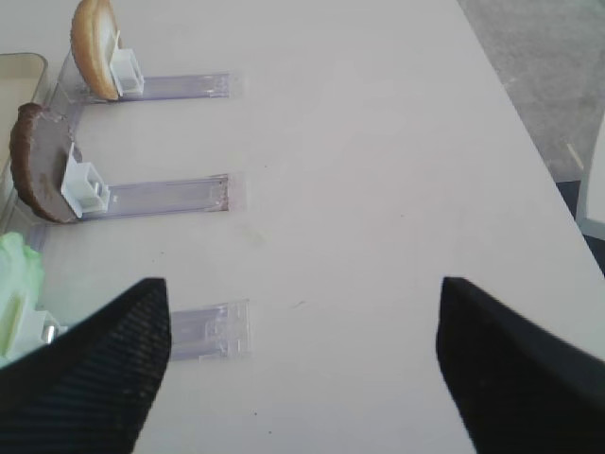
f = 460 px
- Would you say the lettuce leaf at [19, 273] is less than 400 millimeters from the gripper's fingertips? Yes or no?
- Yes.
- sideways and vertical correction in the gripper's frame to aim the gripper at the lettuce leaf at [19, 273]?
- 179 millimeters left, 76 millimeters down.
